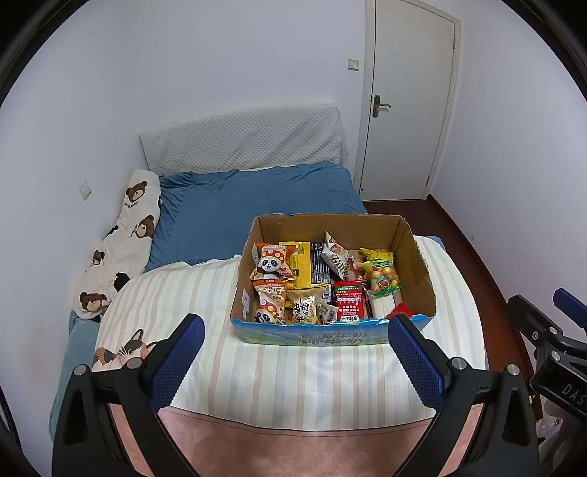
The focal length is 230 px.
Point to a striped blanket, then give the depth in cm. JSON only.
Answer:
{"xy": [293, 374], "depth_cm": 36.0}

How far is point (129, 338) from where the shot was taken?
37.8cm

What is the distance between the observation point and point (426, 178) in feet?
6.42

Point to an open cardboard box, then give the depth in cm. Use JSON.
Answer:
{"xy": [416, 252], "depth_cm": 40.3}

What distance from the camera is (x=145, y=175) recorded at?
4.073 ft

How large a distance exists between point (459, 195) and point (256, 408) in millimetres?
2207

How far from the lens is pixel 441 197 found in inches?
75.01

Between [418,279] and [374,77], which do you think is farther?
[374,77]

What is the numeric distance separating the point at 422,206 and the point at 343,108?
1295 mm

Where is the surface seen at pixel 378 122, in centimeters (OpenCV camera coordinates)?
(67.3, -102.2, 151.6)

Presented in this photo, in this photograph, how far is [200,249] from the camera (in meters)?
1.06

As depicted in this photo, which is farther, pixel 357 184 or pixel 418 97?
pixel 357 184

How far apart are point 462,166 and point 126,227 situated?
259.8cm

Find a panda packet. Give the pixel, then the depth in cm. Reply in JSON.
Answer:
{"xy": [271, 261], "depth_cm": 44.2}

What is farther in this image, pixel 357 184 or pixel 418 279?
pixel 357 184

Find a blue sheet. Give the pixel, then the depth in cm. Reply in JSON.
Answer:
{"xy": [256, 199], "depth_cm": 132.2}

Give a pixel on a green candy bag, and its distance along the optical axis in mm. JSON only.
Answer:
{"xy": [379, 274], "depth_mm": 428}

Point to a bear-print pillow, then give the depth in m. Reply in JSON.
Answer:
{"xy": [121, 241], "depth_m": 0.971}

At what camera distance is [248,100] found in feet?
4.34

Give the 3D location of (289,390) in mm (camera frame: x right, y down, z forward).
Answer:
(-10, 250, 340)

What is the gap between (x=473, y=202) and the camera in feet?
4.82

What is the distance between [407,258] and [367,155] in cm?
157.9

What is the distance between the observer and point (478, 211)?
4.676ft
